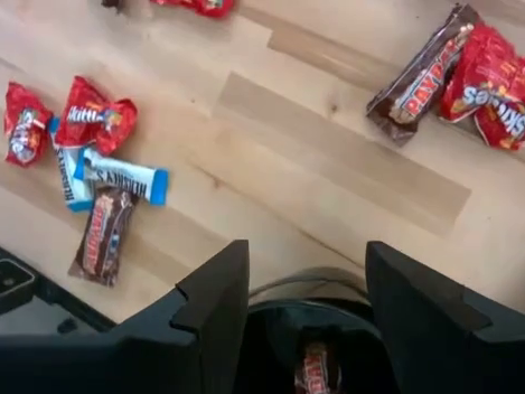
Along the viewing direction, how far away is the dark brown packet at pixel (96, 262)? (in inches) It's roughly 13.4 in from the lens.
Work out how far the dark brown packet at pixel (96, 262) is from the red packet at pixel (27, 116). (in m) Best guess: 0.155 m.
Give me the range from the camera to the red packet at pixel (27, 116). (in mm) 346 mm.
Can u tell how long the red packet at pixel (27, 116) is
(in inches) Best guess, 2.9 in.
